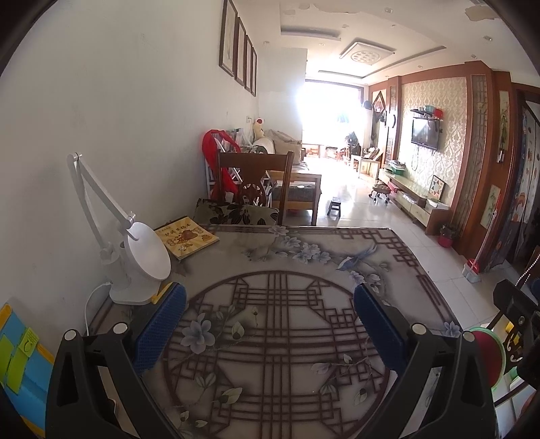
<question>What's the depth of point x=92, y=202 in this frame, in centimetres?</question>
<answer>34.3 cm</answer>
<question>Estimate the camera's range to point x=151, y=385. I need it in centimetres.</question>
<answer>23.2 cm</answer>
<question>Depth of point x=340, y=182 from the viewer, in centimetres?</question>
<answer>390.9 cm</answer>
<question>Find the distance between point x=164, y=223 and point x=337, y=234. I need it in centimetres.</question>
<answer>65.2 cm</answer>
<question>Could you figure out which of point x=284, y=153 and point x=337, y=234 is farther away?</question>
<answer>point x=284, y=153</answer>
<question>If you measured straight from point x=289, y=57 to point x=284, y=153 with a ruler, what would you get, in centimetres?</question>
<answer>173.5 cm</answer>
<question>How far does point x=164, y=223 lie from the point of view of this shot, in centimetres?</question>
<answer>74.7 cm</answer>
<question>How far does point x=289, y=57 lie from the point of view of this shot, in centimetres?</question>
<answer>256.1 cm</answer>
